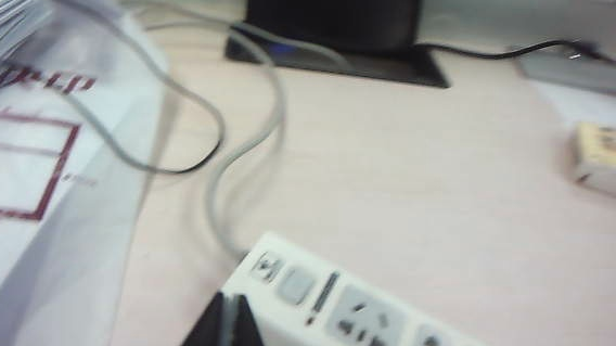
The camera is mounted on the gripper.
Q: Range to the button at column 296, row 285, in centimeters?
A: It's about 26.3 cm away.
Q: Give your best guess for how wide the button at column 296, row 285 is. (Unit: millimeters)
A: About 14 mm, judging by the image.
